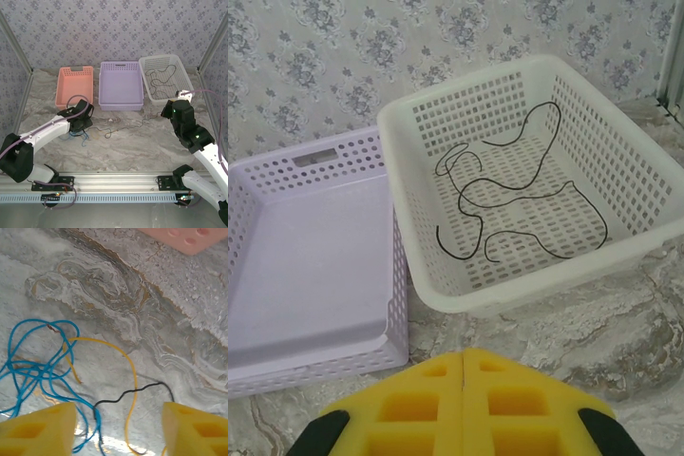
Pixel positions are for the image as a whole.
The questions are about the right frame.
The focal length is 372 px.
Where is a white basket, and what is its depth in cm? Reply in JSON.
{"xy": [552, 275], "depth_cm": 29.5}
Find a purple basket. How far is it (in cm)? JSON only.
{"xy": [305, 257], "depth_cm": 50.3}
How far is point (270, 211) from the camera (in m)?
0.58
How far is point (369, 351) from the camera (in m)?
0.31
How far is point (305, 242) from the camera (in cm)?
52.1
